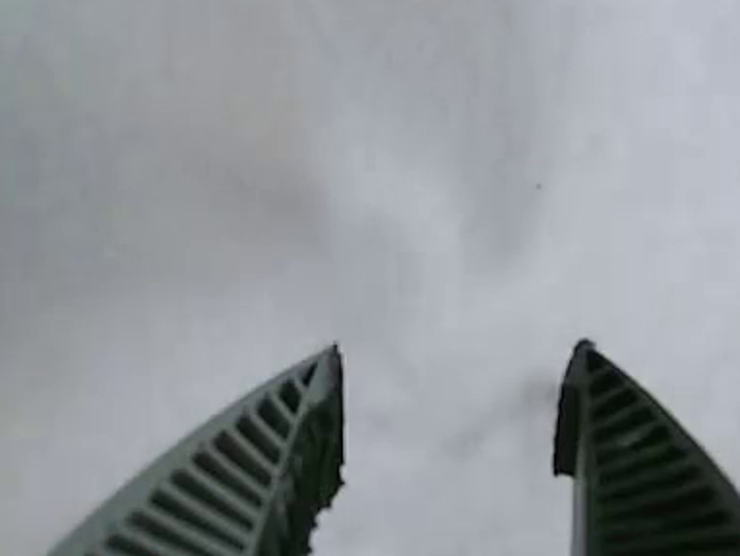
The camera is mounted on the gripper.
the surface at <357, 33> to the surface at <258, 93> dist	1.8 cm
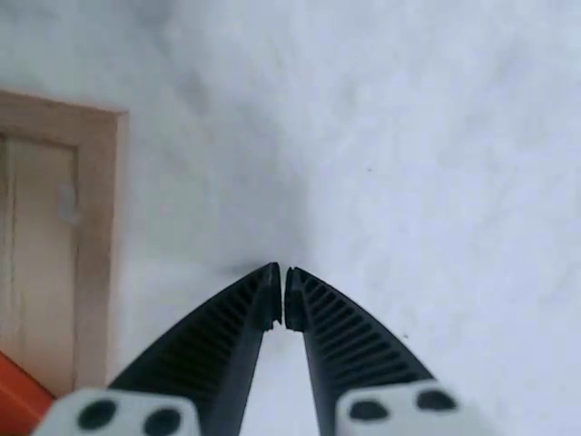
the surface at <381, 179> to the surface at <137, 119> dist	6.8 cm
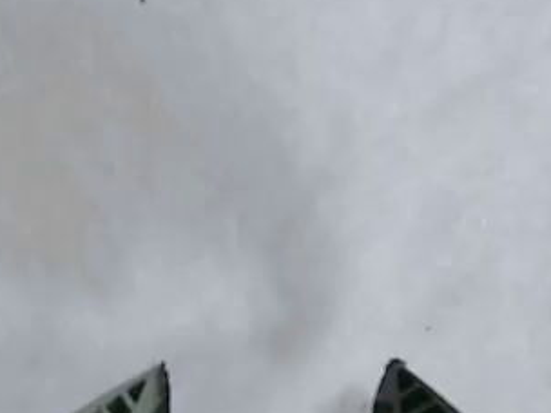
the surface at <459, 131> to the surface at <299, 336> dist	4.2 cm
